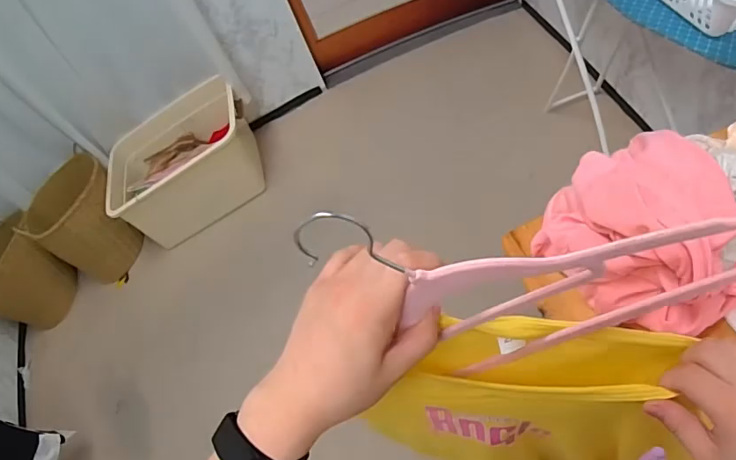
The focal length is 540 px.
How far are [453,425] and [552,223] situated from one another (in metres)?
0.381

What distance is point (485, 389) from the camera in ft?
1.185

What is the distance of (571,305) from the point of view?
0.688 m

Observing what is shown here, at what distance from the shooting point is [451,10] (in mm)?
2204

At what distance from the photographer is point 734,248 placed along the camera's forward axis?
55.9 cm

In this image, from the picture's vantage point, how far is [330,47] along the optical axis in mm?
2180

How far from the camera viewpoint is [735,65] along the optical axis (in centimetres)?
77.3

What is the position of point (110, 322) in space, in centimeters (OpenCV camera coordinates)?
(-109.7, 32.5, 205.3)

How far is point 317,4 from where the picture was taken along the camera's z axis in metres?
2.064

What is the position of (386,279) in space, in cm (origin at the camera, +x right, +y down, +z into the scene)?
(1.1, 2.7, 30.3)

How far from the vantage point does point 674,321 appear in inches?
23.70

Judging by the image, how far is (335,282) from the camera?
1.120 ft

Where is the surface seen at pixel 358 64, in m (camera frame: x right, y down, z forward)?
(-0.073, -0.694, 2.230)
